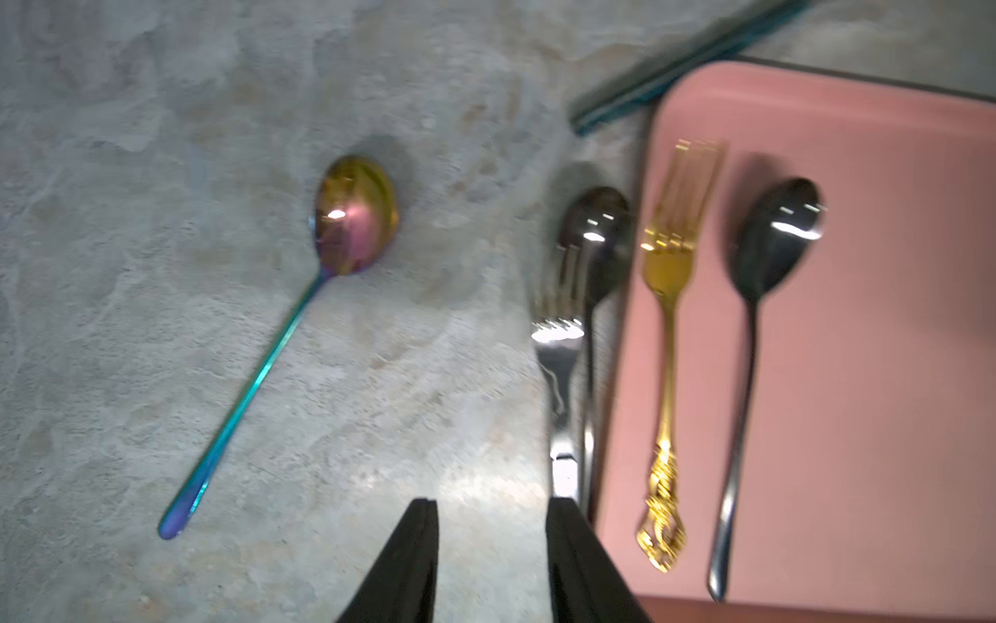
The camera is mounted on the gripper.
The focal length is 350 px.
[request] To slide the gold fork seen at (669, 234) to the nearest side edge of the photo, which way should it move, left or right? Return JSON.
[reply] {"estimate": "right"}
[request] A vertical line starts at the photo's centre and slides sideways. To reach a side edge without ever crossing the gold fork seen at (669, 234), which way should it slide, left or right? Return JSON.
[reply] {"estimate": "left"}
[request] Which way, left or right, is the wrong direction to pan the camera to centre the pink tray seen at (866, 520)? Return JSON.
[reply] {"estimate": "left"}
